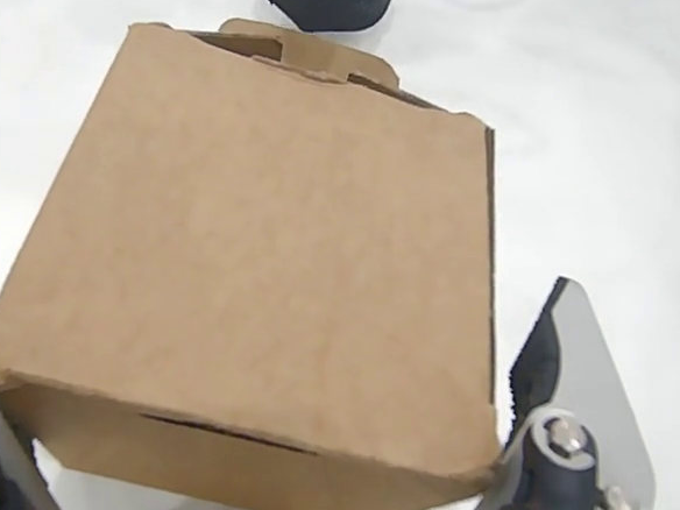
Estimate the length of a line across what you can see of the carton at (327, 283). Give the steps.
Physical size: about 7.8 cm
Endpoints: (37, 216), (494, 322)
Apparent size = sqrt((494 - 37)^2 + (322 - 216)^2) = 469 px
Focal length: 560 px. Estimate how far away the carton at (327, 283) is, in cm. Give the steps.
Distance = focal length * physical size / apparent size = 560 * 7.8 / 469 = 9.3 cm
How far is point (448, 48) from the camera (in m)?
0.264
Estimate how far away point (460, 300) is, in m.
0.094
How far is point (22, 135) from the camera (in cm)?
19.7
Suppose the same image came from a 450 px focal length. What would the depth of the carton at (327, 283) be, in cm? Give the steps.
Distance = focal length * physical size / apparent size = 450 * 7.8 / 469 = 7.5 cm
